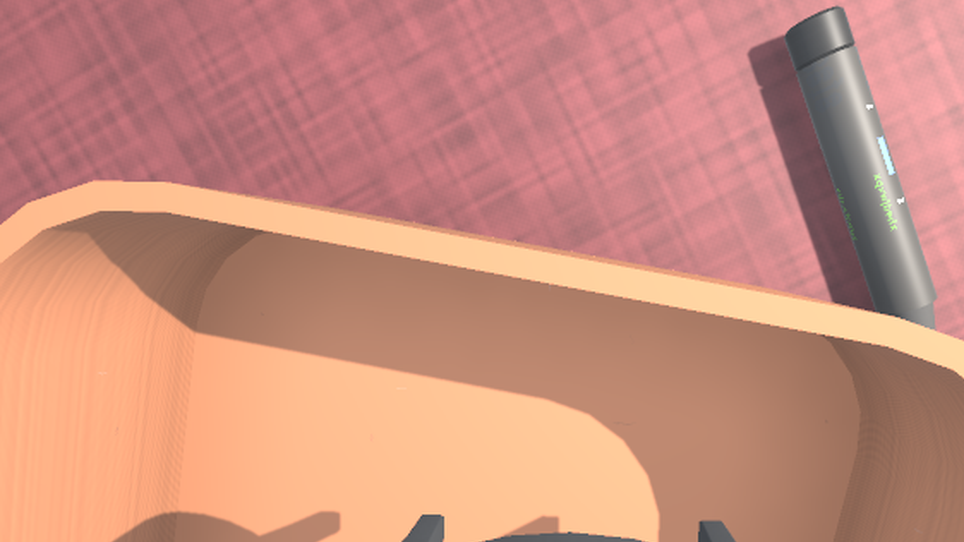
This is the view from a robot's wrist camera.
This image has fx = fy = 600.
Question: depth from camera for the bin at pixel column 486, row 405
Answer: Approximately 18.4 centimeters

Question: Should the hand be moved left or right to match up with the marker?
Answer: Right

Question: State whether the bin appears left or right of the gripper.
Answer: Left

Question: To point the jaws dead-on at pixel column 81, row 126, how much should they move horizontally and vertically in the tool frame?
Answer: Left by 14.7 centimeters, up by 10.0 centimeters

Question: Does pixel column 107, row 433 appear on the left or right relative to the tool tip?
Answer: Left

